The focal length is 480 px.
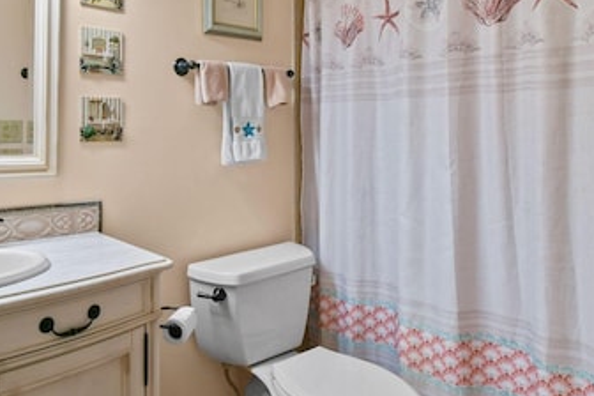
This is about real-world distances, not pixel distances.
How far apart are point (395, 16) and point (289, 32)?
18.6 inches

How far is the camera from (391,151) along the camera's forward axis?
5.70ft

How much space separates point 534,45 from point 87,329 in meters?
1.36

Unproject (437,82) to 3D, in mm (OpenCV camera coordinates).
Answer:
(436, -378, 1586)

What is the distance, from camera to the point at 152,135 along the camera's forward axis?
1572 millimetres

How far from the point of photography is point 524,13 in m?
1.40

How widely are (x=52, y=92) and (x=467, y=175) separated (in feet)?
4.23

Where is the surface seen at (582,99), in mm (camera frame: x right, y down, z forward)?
(716, -262, 1340)

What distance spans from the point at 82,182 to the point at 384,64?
3.66ft

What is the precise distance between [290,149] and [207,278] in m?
0.69

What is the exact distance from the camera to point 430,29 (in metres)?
1.59

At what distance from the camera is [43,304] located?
944 mm

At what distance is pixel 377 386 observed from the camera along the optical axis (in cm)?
154

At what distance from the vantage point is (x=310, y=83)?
1993mm

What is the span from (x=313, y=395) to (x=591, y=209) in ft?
2.89

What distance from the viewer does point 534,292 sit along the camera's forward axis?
148cm

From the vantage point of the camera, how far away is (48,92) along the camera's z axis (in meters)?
1.31

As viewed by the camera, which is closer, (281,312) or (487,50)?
(487,50)

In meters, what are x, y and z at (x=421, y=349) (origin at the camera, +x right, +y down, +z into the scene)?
(0.38, 0.47, 1.69)

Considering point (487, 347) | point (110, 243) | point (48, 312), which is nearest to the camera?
point (48, 312)

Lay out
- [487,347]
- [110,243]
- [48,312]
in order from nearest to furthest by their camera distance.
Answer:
[48,312]
[110,243]
[487,347]

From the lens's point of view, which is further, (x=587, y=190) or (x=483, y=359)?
(x=483, y=359)

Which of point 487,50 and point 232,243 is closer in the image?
point 487,50
